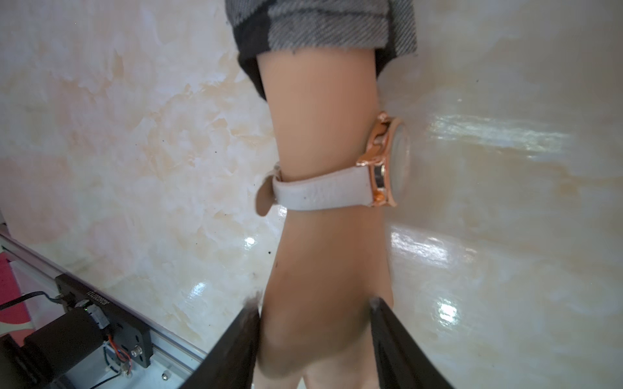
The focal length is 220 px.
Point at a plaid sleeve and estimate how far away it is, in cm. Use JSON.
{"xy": [271, 25], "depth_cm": 6.8}
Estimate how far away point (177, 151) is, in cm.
18.1
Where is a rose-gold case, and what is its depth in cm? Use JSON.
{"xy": [375, 158], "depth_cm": 7.3}
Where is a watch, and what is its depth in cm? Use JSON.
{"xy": [368, 184], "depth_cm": 7.5}
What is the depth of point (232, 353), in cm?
6.8
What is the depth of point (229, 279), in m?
0.197
